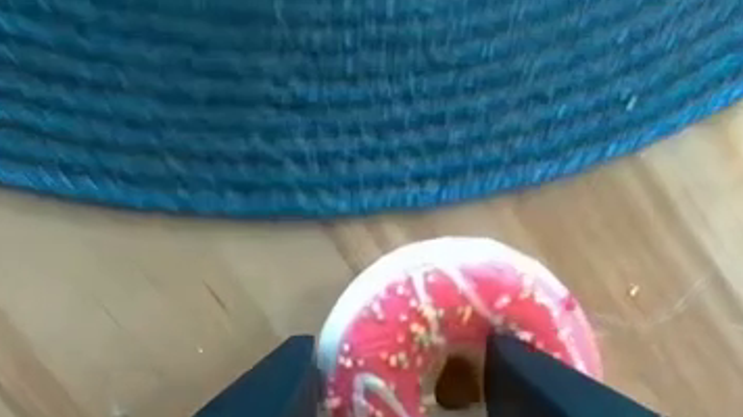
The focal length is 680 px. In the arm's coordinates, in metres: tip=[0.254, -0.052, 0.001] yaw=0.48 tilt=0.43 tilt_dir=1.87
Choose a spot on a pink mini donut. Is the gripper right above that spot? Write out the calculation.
Pink mini donut: pixel (449, 288)
Where the gripper would land: (412, 362)
Error right in the picture ≈ 0.004 m
Error up in the picture ≈ 0.012 m
Picture right, in the arm's axes = (cos(yaw), sin(yaw)) = (cos(0.48), sin(0.48)) = (0.887, 0.462)
Picture up, in the arm's axes = (-sin(yaw), cos(yaw)) = (-0.462, 0.887)
Move = error right · picture right + error up · picture up = 0.004 · (0.887, 0.462) + 0.012 · (-0.462, 0.887) = (-0.002, 0.012) m
New position = tip + move = (0.254, -0.052) + (-0.002, 0.012) = (0.252, -0.040) m
Length of the move = √((-0.002)² + 0.012²) = 0.012 m
Lined up (within 0.02 m)? 0.012 < 0.02, so yes
